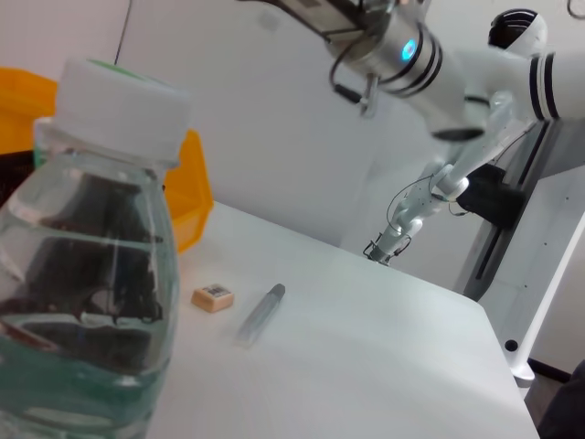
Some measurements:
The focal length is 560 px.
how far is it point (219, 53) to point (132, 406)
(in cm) About 71.5 cm.
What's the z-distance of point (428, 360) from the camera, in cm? About 50.2 cm.
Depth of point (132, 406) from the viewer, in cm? About 14.2 cm.
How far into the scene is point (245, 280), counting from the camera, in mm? About 545 mm.
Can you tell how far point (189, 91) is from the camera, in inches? About 32.0 in.
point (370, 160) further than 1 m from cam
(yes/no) No.
